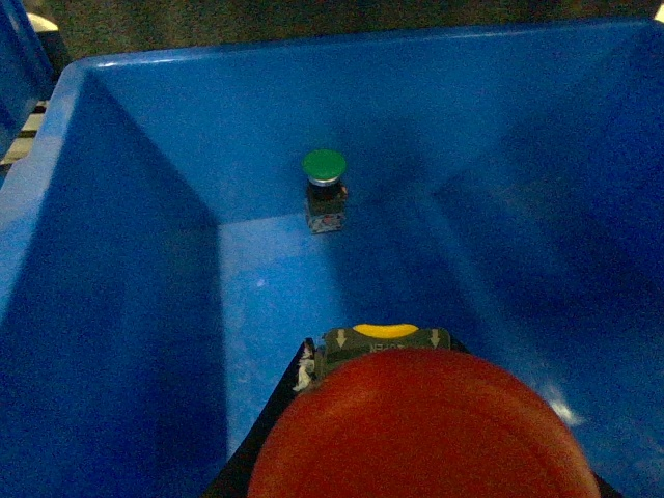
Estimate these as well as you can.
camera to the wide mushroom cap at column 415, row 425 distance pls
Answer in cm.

6.6

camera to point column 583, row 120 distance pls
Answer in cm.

40.6

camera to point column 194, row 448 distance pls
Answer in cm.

28.2

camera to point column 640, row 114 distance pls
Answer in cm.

36.2

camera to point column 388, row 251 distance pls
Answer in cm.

39.4

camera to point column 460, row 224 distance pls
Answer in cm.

41.9

